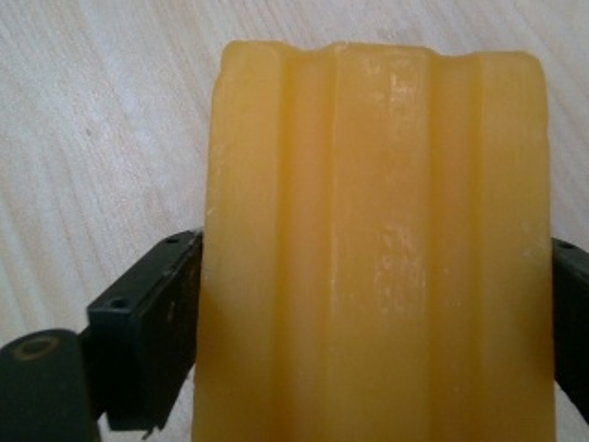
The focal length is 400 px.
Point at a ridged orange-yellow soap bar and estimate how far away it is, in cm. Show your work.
Pixel: (374, 330)
Endpoints: (207, 242), (549, 242)
Size in pixels = 549 − 207 = 342 px
Physical size ≈ 6.5 cm
Distance from the camera = focal length × physical size / size in pixels = 400 × 6.5 / 342 = 7.6 cm
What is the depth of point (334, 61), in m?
0.081
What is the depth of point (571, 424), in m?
0.092
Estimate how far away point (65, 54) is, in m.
0.115
